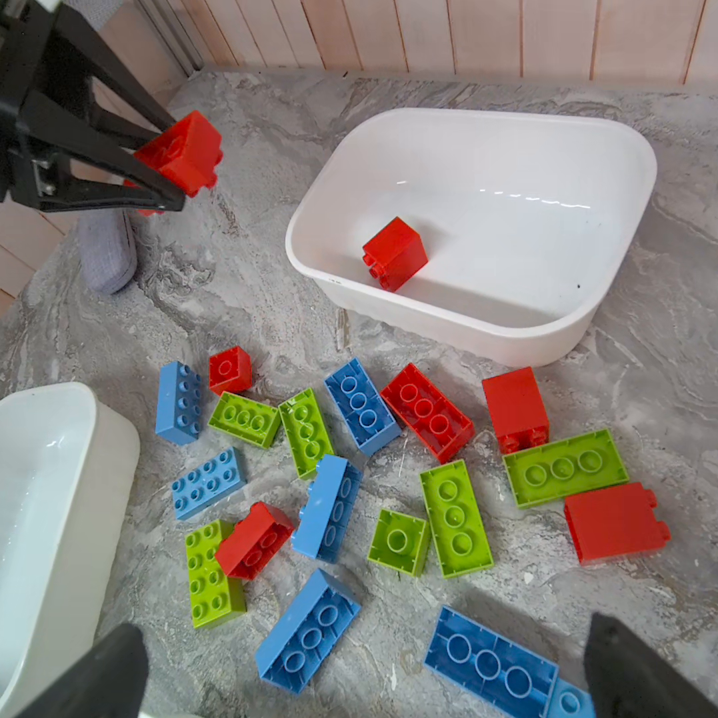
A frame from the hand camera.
If the blue brick seen at (298, 645) were pushed sideways until it fit snugly against the green brick seen at (569, 467), which way would it travel in the photo, left or right? Answer: right
Seen from the wrist camera, should the robot steer its gripper right or left to retreat from the green brick seen at (569, 467)? Answer: left
